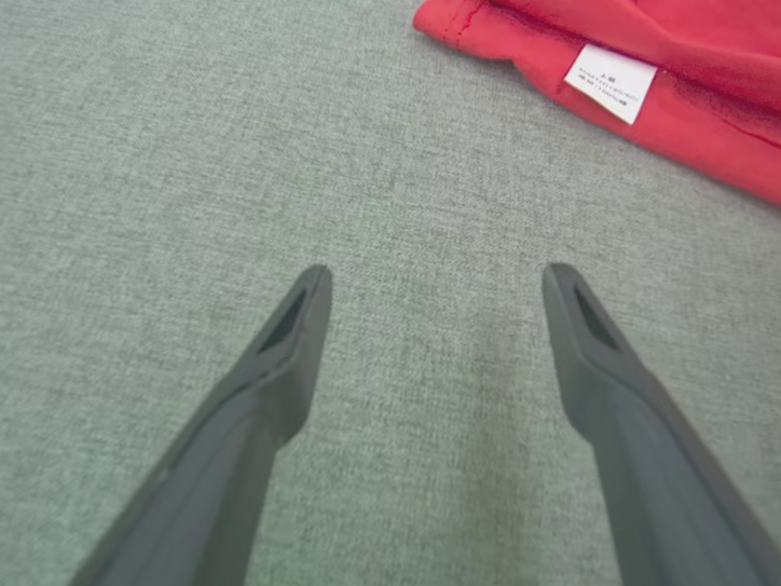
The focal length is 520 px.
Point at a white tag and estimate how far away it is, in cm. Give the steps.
Pixel: (610, 75)
Edges: (571, 66), (644, 96)
Size in the image = √((644 - 571)² + (96 - 66)²) = 79 px
True size ≈ 2.6 cm
Distance = focal length · true size / size in the image = 520 · 2.6 / 79 = 17.1 cm
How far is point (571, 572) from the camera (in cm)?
11.5
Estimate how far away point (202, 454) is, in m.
0.067
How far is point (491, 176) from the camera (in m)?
0.161
